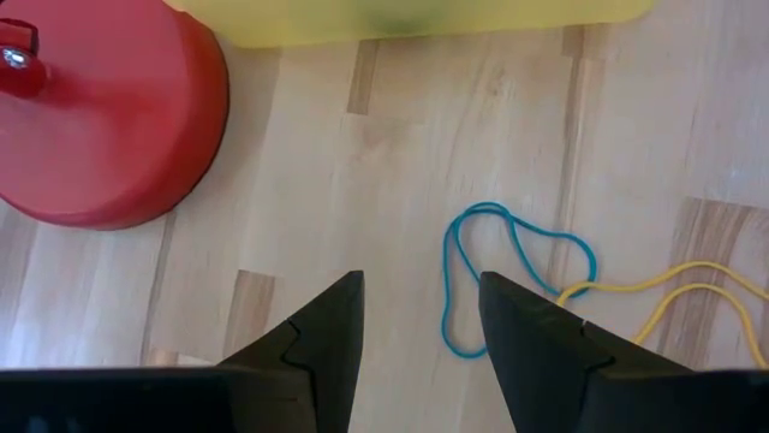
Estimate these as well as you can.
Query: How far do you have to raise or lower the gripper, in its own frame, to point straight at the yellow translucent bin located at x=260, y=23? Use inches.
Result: up: 3.2 in
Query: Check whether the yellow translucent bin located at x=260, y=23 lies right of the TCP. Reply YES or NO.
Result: NO
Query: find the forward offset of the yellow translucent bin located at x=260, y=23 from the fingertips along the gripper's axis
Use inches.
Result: 4.7 in
